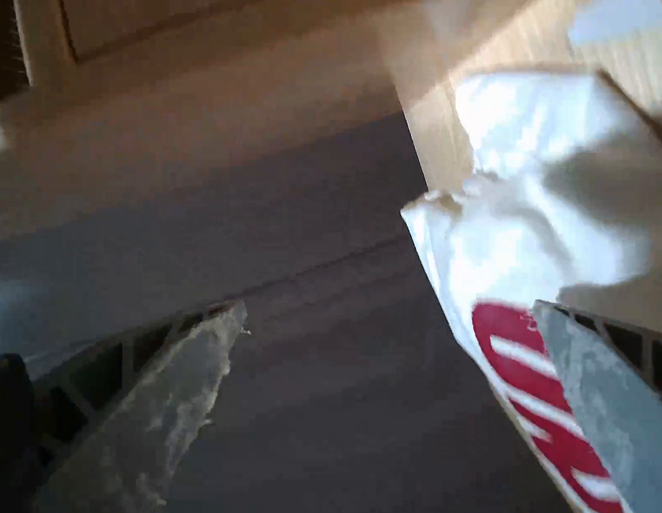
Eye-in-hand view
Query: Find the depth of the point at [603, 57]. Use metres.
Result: 0.10 metres from the camera.
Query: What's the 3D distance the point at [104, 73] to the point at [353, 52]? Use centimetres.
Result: Estimated: 8 centimetres.
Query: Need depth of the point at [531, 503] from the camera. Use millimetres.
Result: Close to 1202 millimetres.
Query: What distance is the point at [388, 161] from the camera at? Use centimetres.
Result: 99 centimetres.
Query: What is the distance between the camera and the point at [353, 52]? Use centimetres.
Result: I'd estimate 14 centimetres.
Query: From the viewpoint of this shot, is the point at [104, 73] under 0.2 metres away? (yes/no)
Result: Yes
